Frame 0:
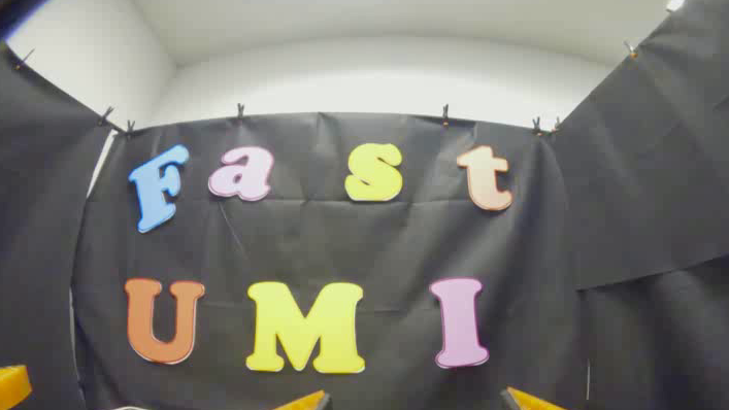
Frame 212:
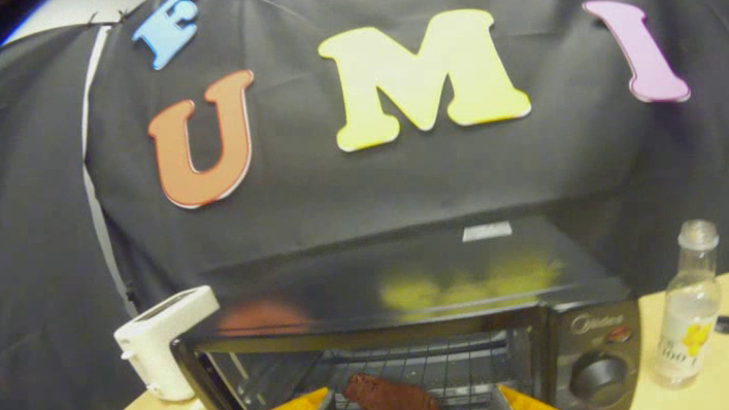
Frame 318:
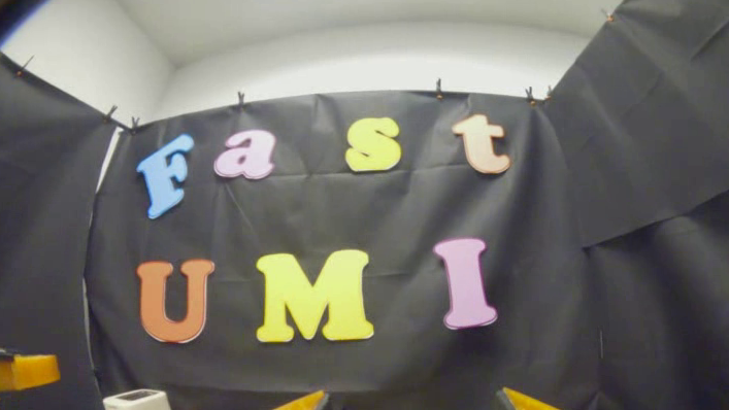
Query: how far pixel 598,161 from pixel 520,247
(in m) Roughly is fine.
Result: 0.42 m.
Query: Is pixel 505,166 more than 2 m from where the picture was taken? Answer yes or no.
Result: No.
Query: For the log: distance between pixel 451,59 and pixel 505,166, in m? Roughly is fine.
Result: 1.08 m.
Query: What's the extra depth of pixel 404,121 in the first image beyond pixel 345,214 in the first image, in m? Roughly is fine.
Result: 0.19 m.
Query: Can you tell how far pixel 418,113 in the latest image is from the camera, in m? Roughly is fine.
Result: 1.25 m.
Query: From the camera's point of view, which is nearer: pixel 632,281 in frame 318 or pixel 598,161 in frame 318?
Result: Pixel 632,281 in frame 318.
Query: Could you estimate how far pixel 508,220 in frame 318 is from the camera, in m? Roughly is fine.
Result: 0.99 m.
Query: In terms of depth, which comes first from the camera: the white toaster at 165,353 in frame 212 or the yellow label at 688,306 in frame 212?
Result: The yellow label.
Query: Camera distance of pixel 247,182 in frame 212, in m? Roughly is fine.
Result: 0.63 m.
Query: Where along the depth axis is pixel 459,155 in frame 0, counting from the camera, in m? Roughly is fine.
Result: 1.18 m.
